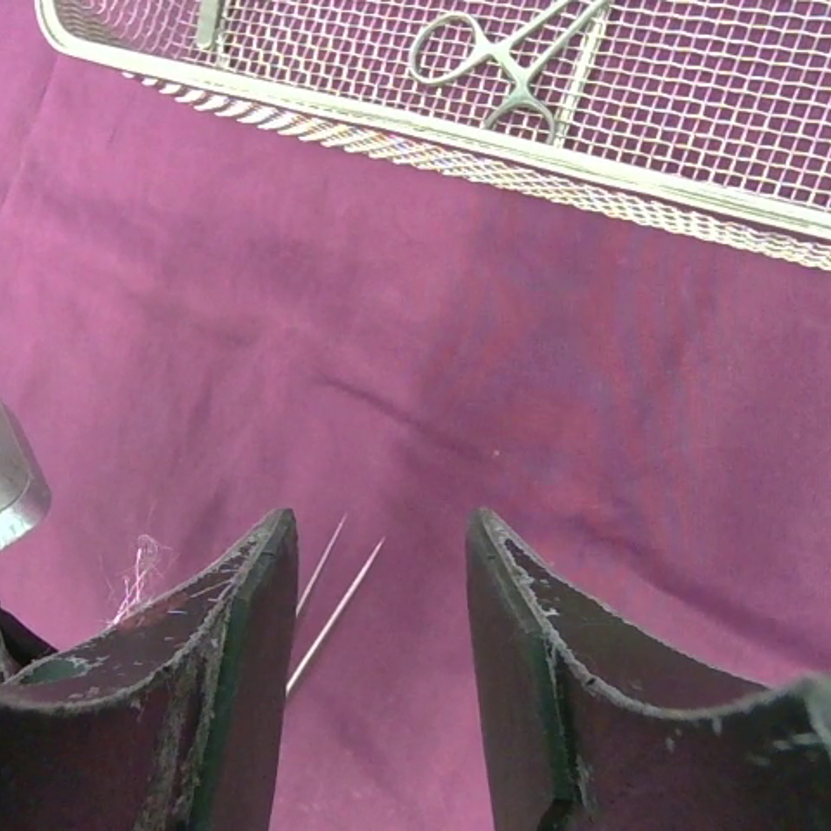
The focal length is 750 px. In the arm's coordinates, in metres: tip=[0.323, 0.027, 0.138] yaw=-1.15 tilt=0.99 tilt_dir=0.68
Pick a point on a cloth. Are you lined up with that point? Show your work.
Cloth: at (270, 321)
Spot straight below the gripper: (512, 502)
Error right in the picture ≈ -0.097 m
Error up in the picture ≈ 0.071 m
Picture right, in the arm's axes = (cos(yaw), sin(yaw)) = (cos(-1.15), sin(-1.15)) = (0.408, -0.913)
Picture up, in the arm's axes = (-sin(yaw), cos(yaw)) = (0.913, 0.408)
Move = error right * picture right + error up * picture up = -0.097 * (0.408, -0.913) + 0.071 * (0.913, 0.408) = (0.025, 0.118) m
New position = tip + move = (0.323, 0.027) + (0.025, 0.118) = (0.348, 0.145) m
Distance to move = sqrt(0.025^2 + 0.118^2) = 0.121 m
Lined up (within 0.02 m)? 0.121 >= 0.02, so no
